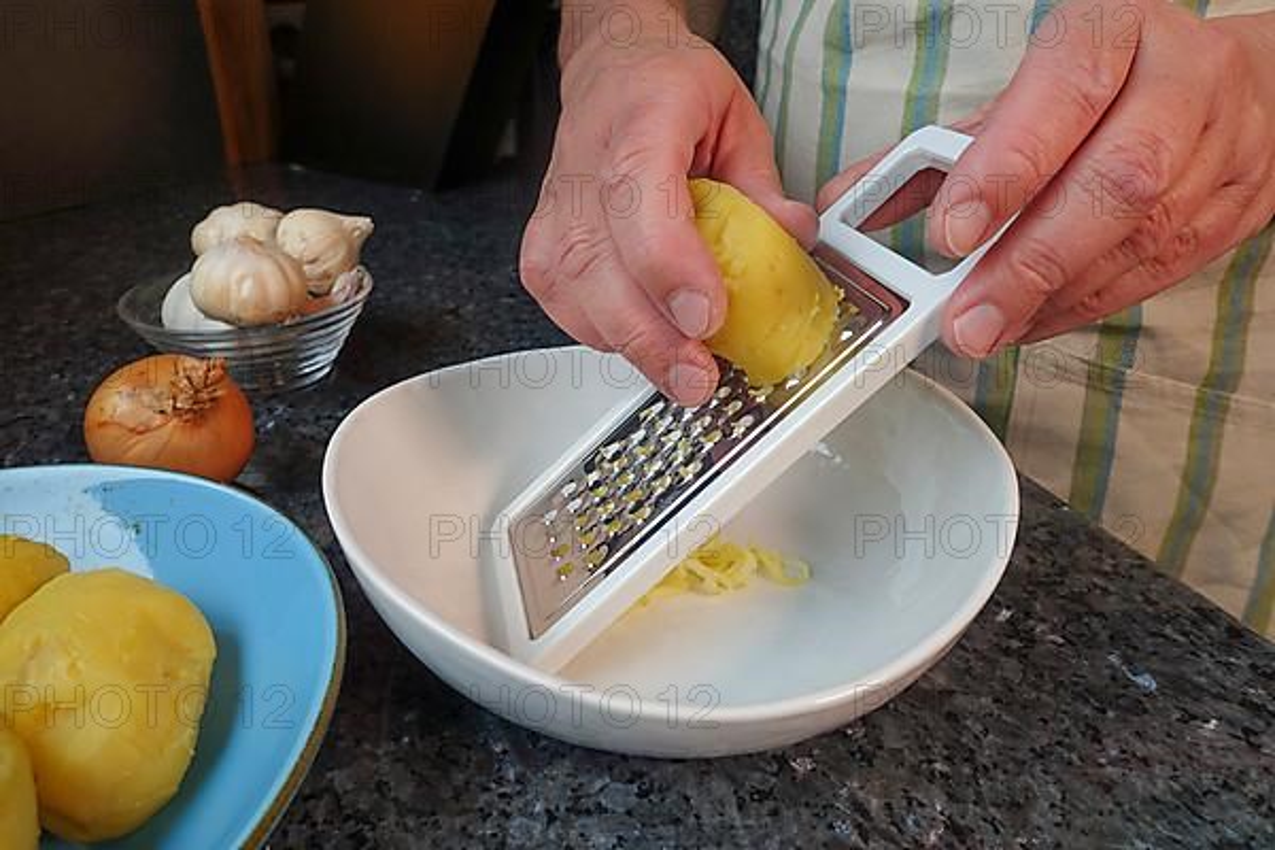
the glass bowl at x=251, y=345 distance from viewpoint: 0.835m
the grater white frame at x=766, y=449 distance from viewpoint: 0.613m
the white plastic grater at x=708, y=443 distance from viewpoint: 0.640m
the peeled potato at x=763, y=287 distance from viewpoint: 0.632m
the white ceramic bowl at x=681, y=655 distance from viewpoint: 0.656m
